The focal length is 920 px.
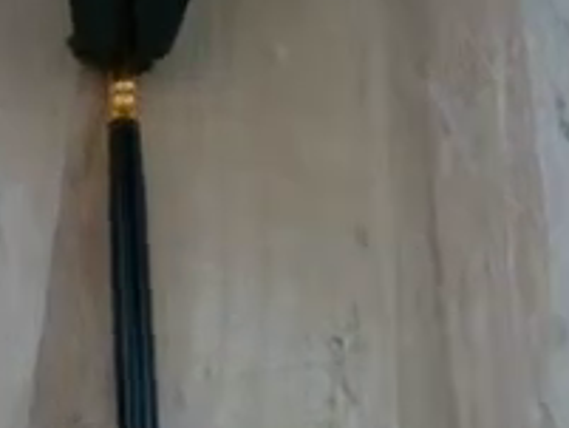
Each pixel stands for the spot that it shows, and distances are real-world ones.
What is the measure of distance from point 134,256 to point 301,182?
0.03m

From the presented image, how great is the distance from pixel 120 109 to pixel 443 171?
4.7 centimetres

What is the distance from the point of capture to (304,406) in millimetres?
118

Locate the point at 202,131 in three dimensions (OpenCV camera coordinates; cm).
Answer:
(-1.2, -1.2, 13.7)

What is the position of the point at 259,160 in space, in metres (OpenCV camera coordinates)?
(-0.004, -0.008, 0.136)

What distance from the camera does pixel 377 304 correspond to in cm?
12.9

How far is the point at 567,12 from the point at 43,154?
0.292 feet

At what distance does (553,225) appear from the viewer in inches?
5.61

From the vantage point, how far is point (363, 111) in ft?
0.48

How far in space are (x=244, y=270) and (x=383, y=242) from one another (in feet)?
0.07

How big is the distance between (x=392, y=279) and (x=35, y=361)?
50mm

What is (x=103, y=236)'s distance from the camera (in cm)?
12.4

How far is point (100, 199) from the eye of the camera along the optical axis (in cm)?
12.6

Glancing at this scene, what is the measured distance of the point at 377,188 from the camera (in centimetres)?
13.9

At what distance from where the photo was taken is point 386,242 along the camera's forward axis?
13.4cm

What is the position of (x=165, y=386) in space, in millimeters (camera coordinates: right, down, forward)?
(-15, 22, 115)

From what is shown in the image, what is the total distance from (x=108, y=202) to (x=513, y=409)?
5.9 cm

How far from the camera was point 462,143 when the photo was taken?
0.15m
